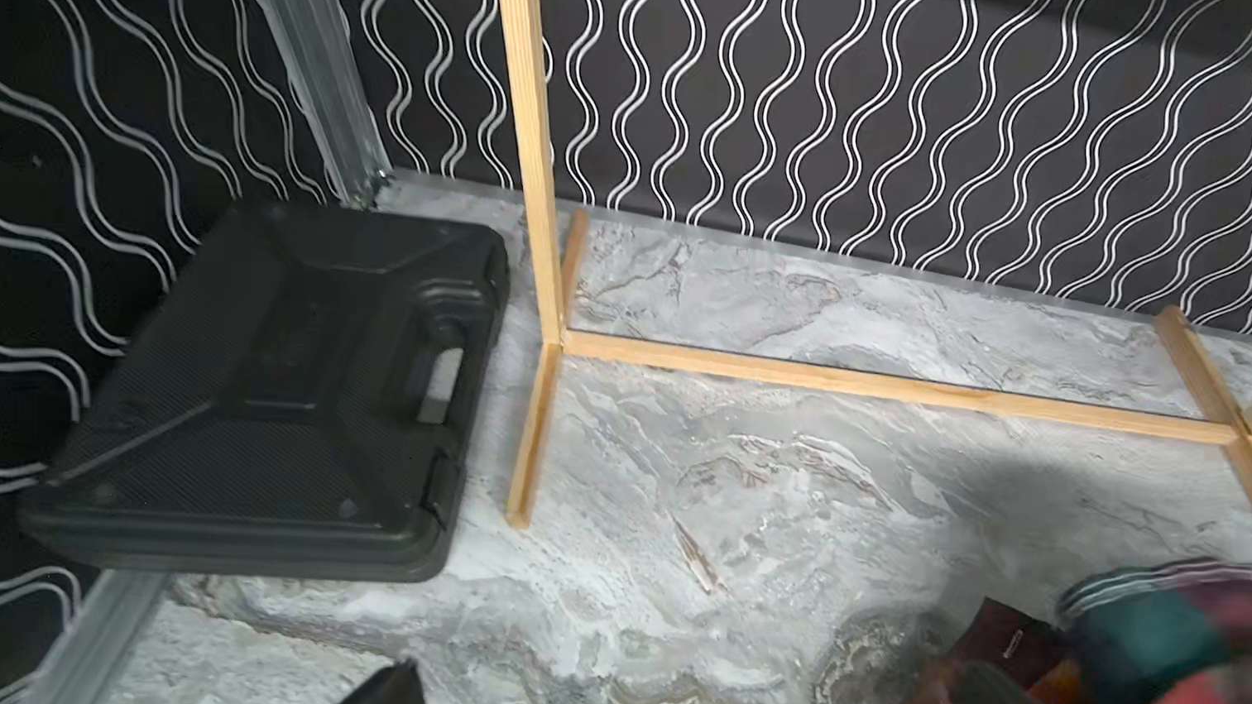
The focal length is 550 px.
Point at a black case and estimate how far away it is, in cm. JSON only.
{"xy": [251, 457], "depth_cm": 28.6}
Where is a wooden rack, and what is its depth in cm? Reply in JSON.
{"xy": [1233, 428], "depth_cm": 48.8}
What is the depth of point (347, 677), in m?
0.295
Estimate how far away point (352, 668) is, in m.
0.298
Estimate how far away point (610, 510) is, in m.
0.366
